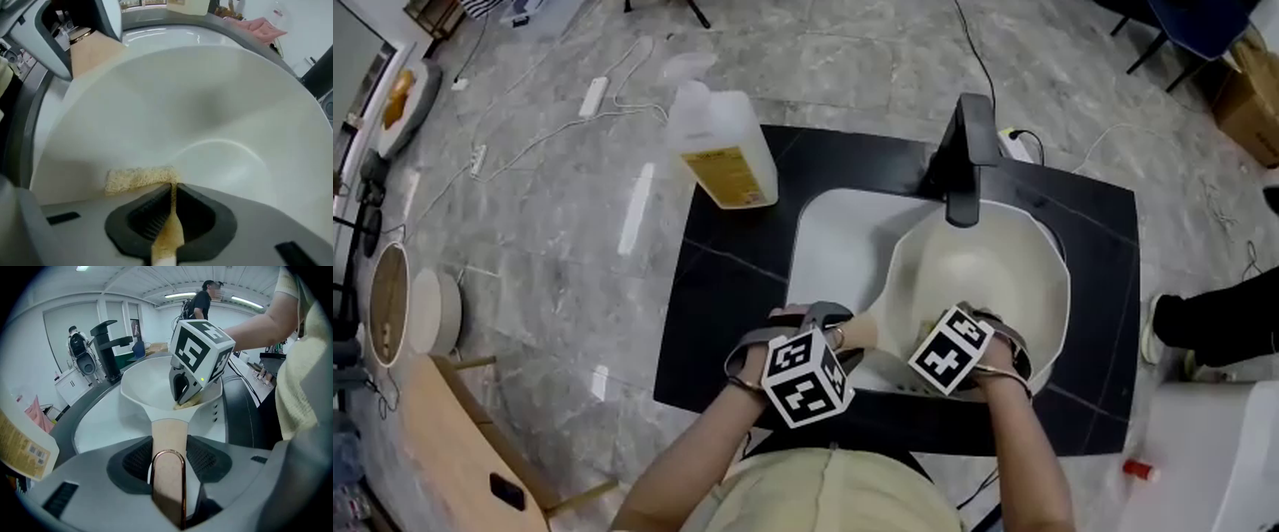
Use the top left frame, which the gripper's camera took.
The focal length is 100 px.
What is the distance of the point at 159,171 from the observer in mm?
124

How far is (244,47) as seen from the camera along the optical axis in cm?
13.0

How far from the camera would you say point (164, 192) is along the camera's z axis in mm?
88

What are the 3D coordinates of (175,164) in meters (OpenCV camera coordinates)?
(0.012, 0.041, 0.134)

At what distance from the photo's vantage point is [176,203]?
97mm

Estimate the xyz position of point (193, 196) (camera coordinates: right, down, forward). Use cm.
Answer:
(2.1, 5.1, 7.4)

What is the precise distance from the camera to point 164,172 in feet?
0.405

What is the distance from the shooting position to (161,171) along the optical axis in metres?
0.124

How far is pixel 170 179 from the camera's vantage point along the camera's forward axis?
0.392ft

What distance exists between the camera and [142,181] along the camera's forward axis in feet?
0.382

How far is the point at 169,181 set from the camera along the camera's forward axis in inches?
4.68
